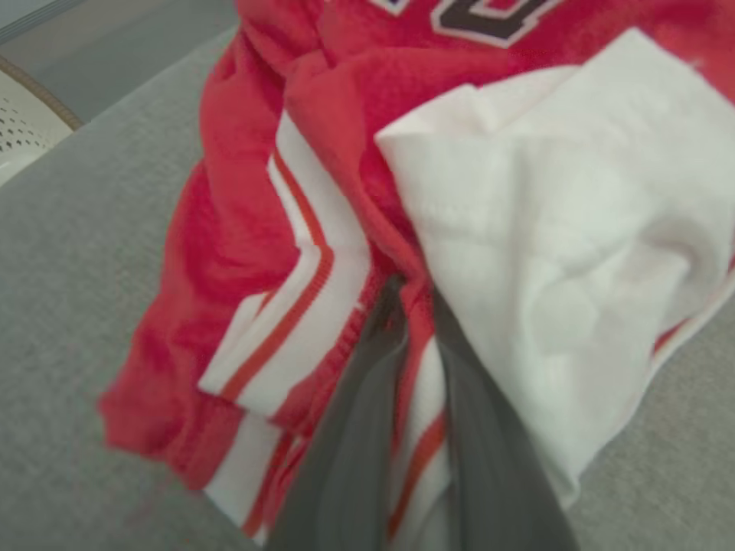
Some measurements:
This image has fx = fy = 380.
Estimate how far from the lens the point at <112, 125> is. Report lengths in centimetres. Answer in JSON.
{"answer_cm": 13.3}
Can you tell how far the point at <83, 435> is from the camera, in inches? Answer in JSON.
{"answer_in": 3.8}
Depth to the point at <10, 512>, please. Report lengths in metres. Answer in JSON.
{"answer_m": 0.091}
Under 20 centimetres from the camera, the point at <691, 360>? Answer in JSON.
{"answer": true}
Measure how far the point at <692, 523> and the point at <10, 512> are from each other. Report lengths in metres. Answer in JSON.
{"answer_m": 0.172}
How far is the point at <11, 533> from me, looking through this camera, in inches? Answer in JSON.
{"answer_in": 3.5}
